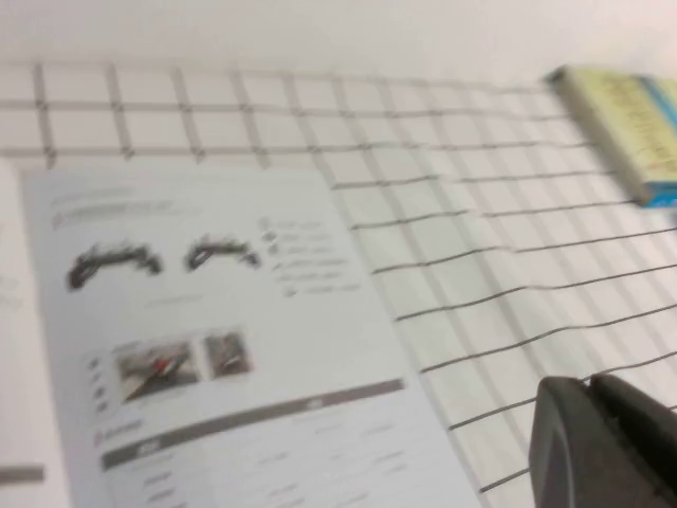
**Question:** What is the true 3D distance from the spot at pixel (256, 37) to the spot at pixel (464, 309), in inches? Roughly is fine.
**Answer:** 12 inches

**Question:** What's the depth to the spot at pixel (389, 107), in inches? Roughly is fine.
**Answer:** 27 inches

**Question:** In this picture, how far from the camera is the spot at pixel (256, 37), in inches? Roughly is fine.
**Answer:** 22 inches

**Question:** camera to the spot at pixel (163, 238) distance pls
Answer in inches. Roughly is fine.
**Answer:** 18 inches

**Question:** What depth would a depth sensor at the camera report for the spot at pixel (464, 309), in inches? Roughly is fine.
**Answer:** 22 inches

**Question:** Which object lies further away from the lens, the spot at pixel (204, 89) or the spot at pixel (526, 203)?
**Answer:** The spot at pixel (526, 203)

